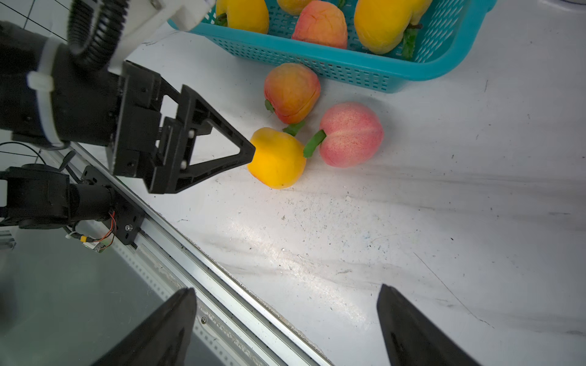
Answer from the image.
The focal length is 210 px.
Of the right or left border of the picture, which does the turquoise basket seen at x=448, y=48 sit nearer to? right
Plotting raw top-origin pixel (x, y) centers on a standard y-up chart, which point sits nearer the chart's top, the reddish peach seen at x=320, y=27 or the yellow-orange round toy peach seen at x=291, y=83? the yellow-orange round toy peach
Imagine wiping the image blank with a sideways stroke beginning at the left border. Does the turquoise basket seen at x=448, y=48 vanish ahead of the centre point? no
